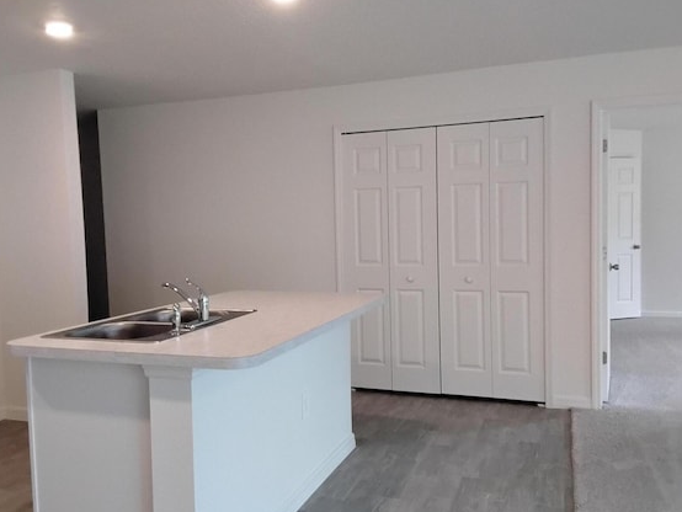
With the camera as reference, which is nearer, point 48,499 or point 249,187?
point 48,499

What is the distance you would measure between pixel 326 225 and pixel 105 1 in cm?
219

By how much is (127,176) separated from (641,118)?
201 inches

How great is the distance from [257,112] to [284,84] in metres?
0.40

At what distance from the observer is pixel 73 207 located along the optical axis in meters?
3.76

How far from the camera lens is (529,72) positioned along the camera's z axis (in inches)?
151

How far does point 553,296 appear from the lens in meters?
3.86

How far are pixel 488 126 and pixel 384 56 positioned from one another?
2.84ft

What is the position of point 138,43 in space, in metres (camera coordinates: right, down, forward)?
(-1.08, -1.13, 3.24)

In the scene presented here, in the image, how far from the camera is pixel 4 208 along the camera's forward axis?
3.92 meters

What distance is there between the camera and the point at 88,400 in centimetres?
208

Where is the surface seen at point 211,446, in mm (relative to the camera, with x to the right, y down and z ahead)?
(-426, 624, 1987)

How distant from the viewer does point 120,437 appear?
2.04 metres

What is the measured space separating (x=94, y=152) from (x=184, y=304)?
2.79m

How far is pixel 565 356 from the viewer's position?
3873 mm

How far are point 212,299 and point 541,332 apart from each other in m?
2.10

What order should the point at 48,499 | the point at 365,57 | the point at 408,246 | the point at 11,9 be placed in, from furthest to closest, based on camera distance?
the point at 408,246 → the point at 365,57 → the point at 11,9 → the point at 48,499

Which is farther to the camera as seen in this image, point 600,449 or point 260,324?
point 600,449

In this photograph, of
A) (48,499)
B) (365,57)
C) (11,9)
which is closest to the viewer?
(48,499)

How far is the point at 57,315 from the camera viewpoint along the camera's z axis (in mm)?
3829

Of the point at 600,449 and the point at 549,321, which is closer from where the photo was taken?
the point at 600,449

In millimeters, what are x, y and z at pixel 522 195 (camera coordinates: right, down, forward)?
(1162, -390, 3926)

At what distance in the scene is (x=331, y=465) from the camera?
298 cm
